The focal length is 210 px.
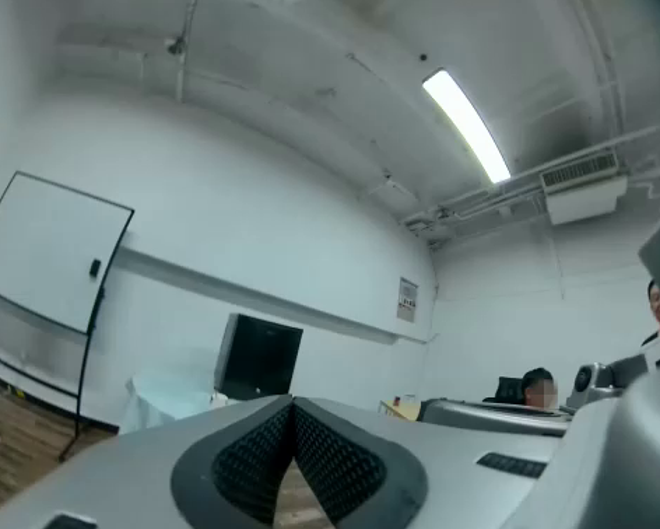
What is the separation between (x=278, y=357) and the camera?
107.8 cm

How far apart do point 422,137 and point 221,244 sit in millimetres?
2118

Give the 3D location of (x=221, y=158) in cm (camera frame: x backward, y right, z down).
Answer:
(-161.8, -90.9, -94.8)

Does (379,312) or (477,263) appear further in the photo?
(477,263)

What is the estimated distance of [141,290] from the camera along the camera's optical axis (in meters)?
1.183

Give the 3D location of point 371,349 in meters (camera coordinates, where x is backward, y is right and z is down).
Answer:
(-2.228, 0.473, 0.924)

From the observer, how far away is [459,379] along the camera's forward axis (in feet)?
7.243

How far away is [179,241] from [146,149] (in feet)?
2.940

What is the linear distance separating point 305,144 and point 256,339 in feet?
6.297

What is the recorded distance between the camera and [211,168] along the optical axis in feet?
5.086

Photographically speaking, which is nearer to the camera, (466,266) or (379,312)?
(379,312)

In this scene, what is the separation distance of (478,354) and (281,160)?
9.986 ft

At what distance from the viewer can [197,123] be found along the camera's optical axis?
61.02 inches

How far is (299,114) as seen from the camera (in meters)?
1.669

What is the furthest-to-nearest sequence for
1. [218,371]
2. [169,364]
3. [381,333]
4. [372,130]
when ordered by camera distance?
[381,333], [372,130], [169,364], [218,371]

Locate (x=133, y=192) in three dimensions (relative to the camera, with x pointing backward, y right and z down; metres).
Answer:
(-1.156, -1.427, -0.590)

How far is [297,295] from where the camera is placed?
5.710 ft

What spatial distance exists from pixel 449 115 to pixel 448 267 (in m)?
2.110

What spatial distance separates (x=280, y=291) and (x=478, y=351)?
7.828 ft

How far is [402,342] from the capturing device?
8.196ft

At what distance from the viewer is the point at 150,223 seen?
1.199m

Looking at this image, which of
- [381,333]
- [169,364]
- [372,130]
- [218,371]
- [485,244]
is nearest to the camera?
[218,371]

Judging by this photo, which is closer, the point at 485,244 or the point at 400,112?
the point at 400,112
